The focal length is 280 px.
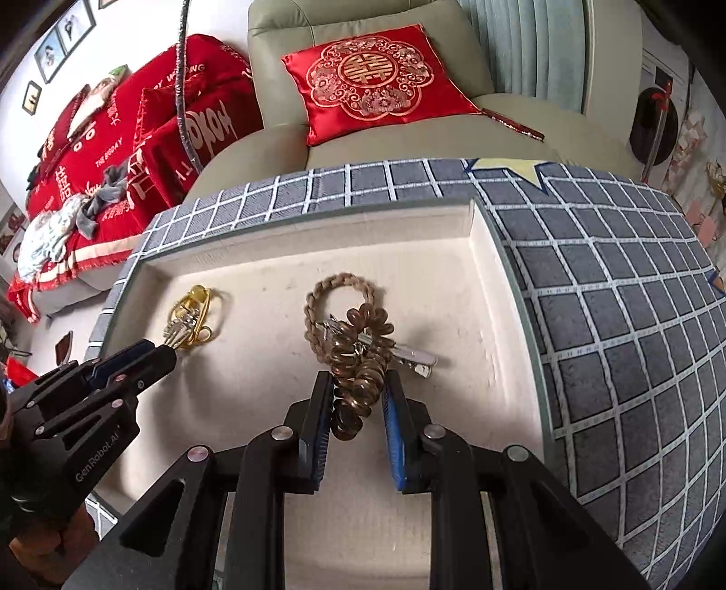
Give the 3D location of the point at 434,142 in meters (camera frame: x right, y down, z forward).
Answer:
(0.145, -0.306, 0.430)

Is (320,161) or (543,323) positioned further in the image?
(320,161)

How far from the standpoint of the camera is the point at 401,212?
16.7cm

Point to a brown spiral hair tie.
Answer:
(359, 386)

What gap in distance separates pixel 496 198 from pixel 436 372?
0.16m

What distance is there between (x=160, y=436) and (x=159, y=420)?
1.2cm

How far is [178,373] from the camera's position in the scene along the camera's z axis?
0.17 m

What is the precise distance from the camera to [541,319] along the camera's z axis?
0.14m

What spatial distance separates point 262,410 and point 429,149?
1.553ft

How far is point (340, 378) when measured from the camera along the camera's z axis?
0.372ft

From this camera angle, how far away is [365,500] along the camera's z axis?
0.11 metres

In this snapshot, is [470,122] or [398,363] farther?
[470,122]

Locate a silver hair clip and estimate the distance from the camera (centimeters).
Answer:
(409, 356), 13.4 centimeters

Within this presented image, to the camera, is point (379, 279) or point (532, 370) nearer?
point (532, 370)

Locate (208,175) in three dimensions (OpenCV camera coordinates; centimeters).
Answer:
(-29.3, -26.7, 45.5)

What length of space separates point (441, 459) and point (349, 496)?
0.244ft

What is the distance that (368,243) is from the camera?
187 millimetres

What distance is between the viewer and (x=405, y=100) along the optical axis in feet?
1.62

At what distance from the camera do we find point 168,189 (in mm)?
561

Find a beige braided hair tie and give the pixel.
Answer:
(336,286)
